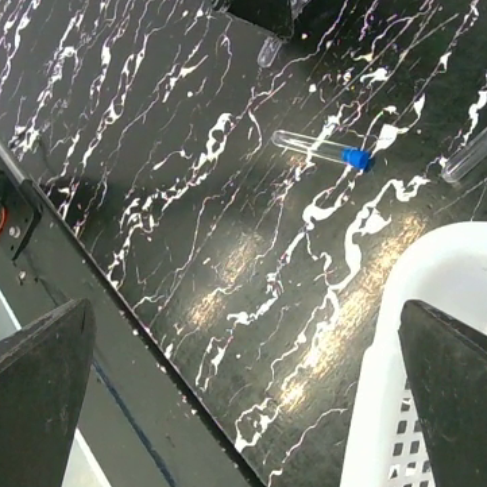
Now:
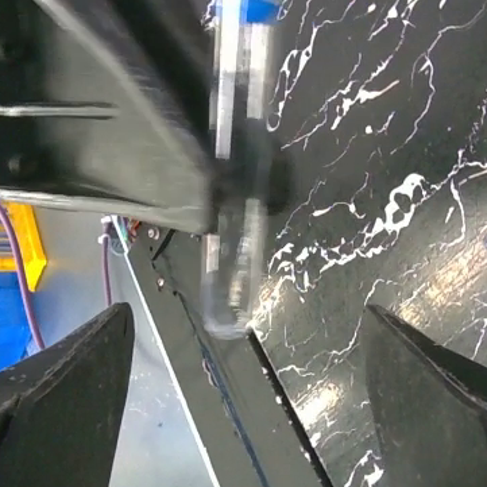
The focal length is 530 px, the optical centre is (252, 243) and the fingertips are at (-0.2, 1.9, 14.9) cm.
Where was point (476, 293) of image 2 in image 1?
[274, 179]
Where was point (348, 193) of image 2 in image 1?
[179, 143]
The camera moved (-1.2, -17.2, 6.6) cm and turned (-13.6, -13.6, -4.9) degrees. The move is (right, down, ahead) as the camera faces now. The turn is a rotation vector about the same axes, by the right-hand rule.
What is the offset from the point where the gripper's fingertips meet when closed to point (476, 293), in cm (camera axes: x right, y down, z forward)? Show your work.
Same point in image 1: (274, 179)
Lens distortion: small
With the camera's turn undone = (274, 179) rotated by (13.6, 13.6, 4.9) degrees = (422, 47)
Shift in y = 47 − 293 = -246 px
Pixels from centre = 47 − 243 = -196 px
Depth = (focal length × move down − pixels from centre × move ahead) / shift = (530 × (-17.2) − (-196) × 6.6) / (-246) = (-9116 − (-1293.6)) / (-246) = -7822.4 / (-246) = 31.8 cm
Right of the camera ≈ 13.6 cm
Down from the camera ≈ 3.0 cm
From the fingertips = (right, down, depth) − fingertips = (13.6, 3.0, 31.8) − (-0.2, 1.9, 14.9) = (13.8, 1.1, 16.9) cm
Between the fingers? no
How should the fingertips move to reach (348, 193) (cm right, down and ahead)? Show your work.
Same point in image 1: (179, 143)
Lens distortion: small
With the camera's turn undone = (179, 143) rotated by (13.6, 13.6, 4.9) degrees = (320, 3)
Shift in y = 3 − 193 = -190 px
Pixels from centre = 3 − 243 = -240 px
Depth = (focal length × move down − pixels from centre × move ahead) / shift = (530 × (-17.2) − (-240) × 6.6) / (-190) = (-9116 − (-1584)) / (-190) = -7532 / (-190) = 39.6 cm
Right of the camera = (x − centre x) × depth / focal length = (348 − 252) × 39.6 / 530 = 7.2 cm
Down from the camera = (y − centre y) × depth / focal length = (193 − 243) × 39.6 / 530 = -3.7 cm
From the fingertips = (right, down, depth) − fingertips = (7.2, -3.7, 39.6) − (-0.2, 1.9, 14.9) = (7.4, -5.6, 24.7) cm
Between the fingers? no
